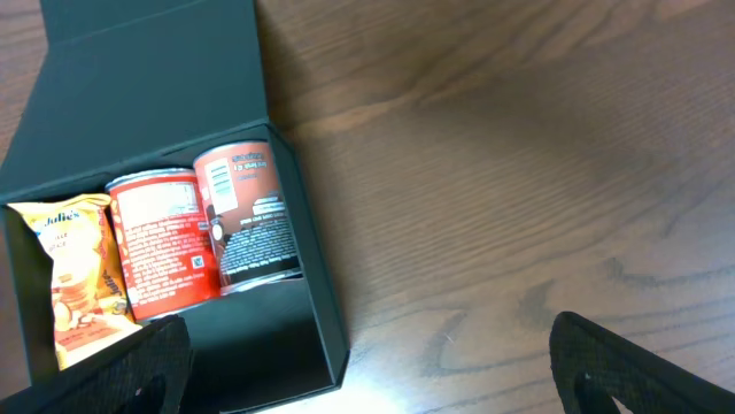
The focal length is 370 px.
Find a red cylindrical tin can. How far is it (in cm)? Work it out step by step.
Position in the image: (159, 219)
Endpoints: (148, 171), (178, 310)
Span in the image = √((178 − 148)² + (310 − 171)²) = 142 px
Actual span ≈ 9.9 cm
Distance = focal length × actual span ÷ span in the image = 370 × 9.9 ÷ 142 = 25.8 cm
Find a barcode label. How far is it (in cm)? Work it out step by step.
Position in the image: (223, 194)
Endpoints: (214, 161), (226, 210)
Span in the image = √((226 − 214)² + (210 − 161)²) = 50 px
Actual span ≈ 3.6 cm
Distance = focal length × actual span ÷ span in the image = 370 × 3.6 ÷ 50 = 26.6 cm
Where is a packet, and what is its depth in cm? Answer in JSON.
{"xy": [93, 316], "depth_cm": 24.7}
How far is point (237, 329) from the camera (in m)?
0.317
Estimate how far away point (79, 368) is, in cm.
6.6
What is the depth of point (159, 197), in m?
0.263
